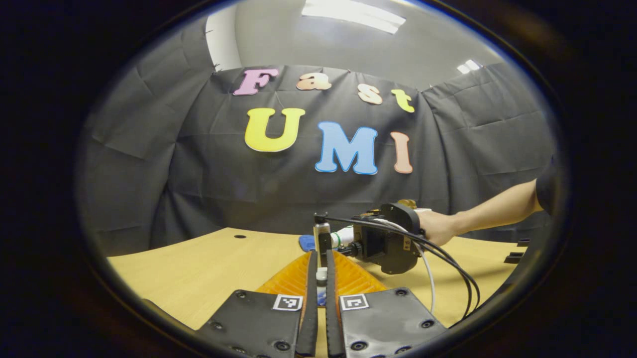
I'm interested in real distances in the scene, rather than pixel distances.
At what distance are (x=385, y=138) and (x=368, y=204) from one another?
1.627 feet

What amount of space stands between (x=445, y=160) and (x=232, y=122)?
1.48 metres

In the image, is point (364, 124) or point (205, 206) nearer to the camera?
point (205, 206)

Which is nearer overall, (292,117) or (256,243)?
(256,243)

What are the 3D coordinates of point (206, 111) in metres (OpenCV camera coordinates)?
(-0.777, -0.539, 0.759)

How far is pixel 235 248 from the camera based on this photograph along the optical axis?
482 millimetres

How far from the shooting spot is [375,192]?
2.898ft

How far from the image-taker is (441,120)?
0.94 m

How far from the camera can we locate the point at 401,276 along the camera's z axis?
303 mm

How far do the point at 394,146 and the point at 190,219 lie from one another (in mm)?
1386

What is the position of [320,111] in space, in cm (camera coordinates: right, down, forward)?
(-0.9, -50.3, 91.8)

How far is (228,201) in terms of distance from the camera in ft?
2.51

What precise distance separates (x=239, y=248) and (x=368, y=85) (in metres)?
1.47

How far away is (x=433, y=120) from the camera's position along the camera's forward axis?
39.41 inches

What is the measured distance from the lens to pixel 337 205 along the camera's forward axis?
0.85 metres

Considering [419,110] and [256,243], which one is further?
[419,110]

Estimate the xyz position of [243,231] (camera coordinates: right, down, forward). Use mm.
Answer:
(-420, 298, 750)

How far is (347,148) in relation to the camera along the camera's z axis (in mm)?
883

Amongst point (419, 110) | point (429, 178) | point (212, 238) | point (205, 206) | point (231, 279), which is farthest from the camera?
point (419, 110)

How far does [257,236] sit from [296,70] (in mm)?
1374

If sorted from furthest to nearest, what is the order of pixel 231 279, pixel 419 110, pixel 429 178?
pixel 419 110, pixel 429 178, pixel 231 279

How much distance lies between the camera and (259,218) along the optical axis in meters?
0.80

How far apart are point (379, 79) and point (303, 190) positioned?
4.244 ft
